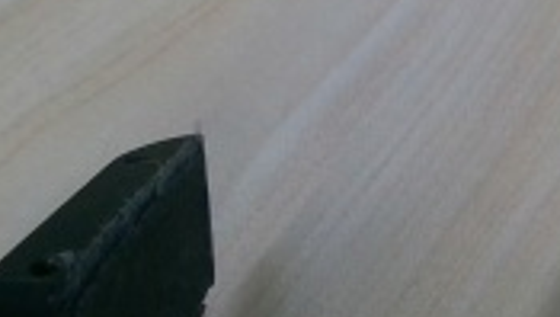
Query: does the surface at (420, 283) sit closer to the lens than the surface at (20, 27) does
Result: yep
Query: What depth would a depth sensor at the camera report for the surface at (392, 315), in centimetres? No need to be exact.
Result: 11 centimetres
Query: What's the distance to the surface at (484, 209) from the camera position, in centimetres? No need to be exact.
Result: 12 centimetres
